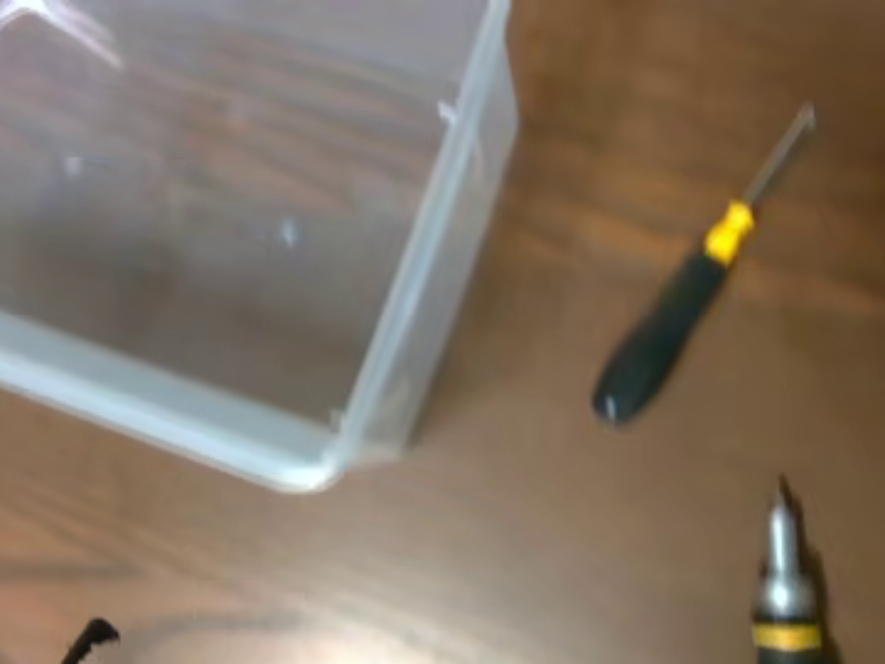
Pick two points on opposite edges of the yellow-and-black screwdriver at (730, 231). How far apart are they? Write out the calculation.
Real size ≈ 15.4 cm
Edges: (604, 420), (813, 107)
Size in the image = √((813 − 604)² + (420 − 107)²) = 376 px
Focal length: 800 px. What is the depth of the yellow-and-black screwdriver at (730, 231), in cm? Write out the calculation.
Distance from the camera = focal length × real size ÷ size in the image = 800 × 15.4 ÷ 376 = 32.8 cm
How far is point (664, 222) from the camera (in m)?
0.333
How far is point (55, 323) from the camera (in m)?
0.384
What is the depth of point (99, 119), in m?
0.385
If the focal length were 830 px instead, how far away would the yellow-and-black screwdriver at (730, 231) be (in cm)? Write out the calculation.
Distance from the camera = focal length × real size ÷ size in the image = 830 × 15.4 ÷ 376 = 34.0 cm
